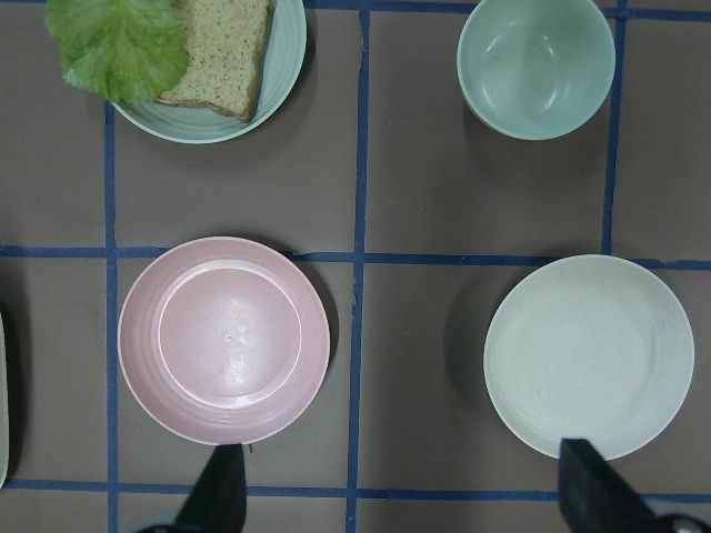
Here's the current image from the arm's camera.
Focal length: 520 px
> How far off is the pink plate seen at (223, 324) from the hand's fingertips? A rough figure will do. Use a full sentence.
The distance from the fingertips to the pink plate seen at (223, 324) is 38 cm.
> What is the Euclidean distance from the gripper fingertips to the cream-white plate seen at (589, 350)? A rough figure will do. Use a full sentence.
The Euclidean distance from the gripper fingertips to the cream-white plate seen at (589, 350) is 41 cm.
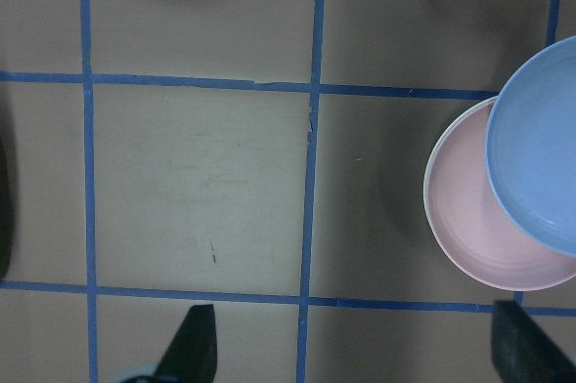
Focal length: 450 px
> How far off is the blue plate seen at (554, 143) from the hand's fingertips? A rough figure will do. Use a full sentence.
The distance from the fingertips to the blue plate seen at (554, 143) is 39 cm.
> What is the Euclidean distance from the gripper fingertips to the pink plate seen at (481, 240)? A rough figure will do. Use a full sentence.
The Euclidean distance from the gripper fingertips to the pink plate seen at (481, 240) is 38 cm.
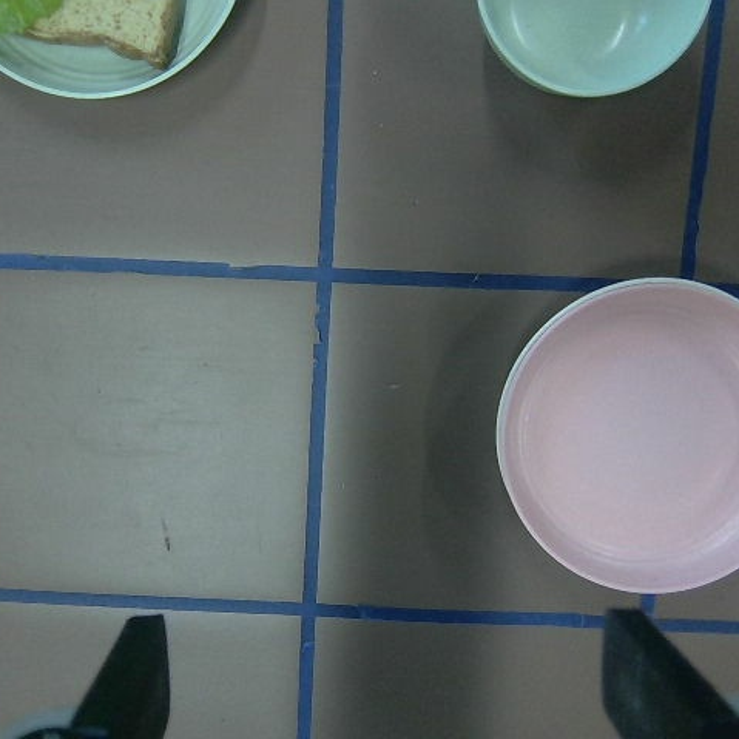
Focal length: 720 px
> How far off is the pink plate seen at (654, 423) from the hand's fingertips? A rough figure will do. Use a full sentence.
The distance from the fingertips to the pink plate seen at (654, 423) is 39 cm.
> What is the Euclidean distance from the gripper fingertips to the cream-white plate seen at (71, 71)? A rough figure will do. Use a full sentence.
The Euclidean distance from the gripper fingertips to the cream-white plate seen at (71, 71) is 43 cm.
